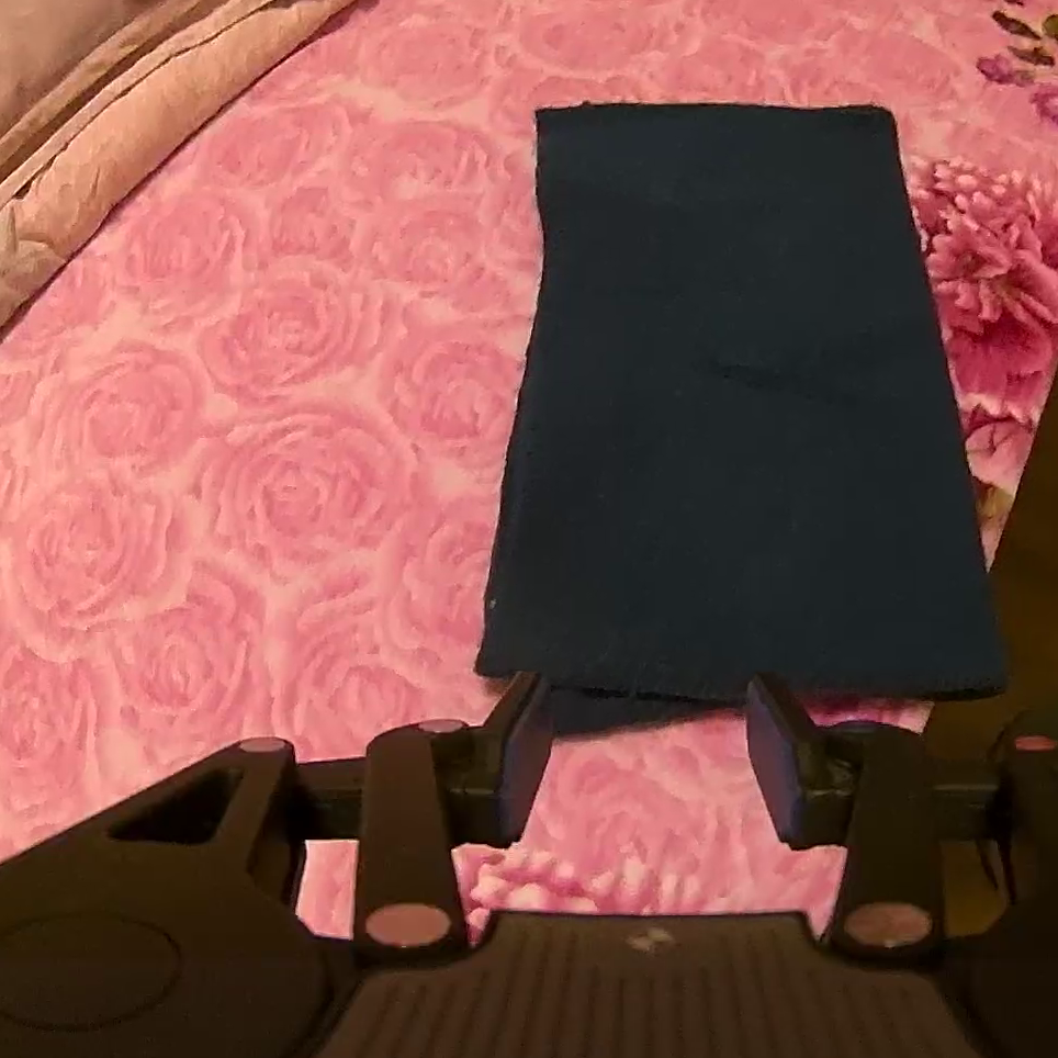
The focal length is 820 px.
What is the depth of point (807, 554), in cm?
45.1
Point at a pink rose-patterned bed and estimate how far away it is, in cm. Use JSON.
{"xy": [225, 405], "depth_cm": 50.1}
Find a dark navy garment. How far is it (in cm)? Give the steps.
Location: (730, 405)
Endpoints: (512, 426), (953, 385)
Span in pixels = sqrt((953 - 512)^2 + (426 - 385)^2) = 443 px
Physical span: about 28.0 cm
Depth = focal length * physical span / span in pixels = 820 * 28.0 / 443 = 51.8 cm
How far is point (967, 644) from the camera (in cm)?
43.3
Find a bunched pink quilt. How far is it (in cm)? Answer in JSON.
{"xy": [8, 120], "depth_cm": 45.1}
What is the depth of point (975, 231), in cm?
59.5
